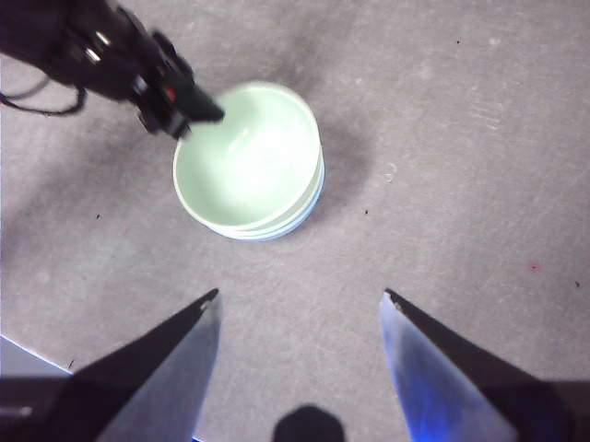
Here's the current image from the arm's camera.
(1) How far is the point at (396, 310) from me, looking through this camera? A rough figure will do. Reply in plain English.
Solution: Looks like 11 cm.
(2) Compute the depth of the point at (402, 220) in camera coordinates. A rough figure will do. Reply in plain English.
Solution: 41 cm or so.
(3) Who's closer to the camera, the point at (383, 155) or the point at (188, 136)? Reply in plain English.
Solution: That's the point at (188, 136).
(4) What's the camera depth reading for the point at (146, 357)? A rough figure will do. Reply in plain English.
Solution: Close to 9 cm.
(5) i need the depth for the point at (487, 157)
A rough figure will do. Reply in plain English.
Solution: That's 42 cm.
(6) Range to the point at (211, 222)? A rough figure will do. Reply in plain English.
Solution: About 37 cm.
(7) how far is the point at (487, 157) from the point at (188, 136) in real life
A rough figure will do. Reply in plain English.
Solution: It comes to 30 cm.
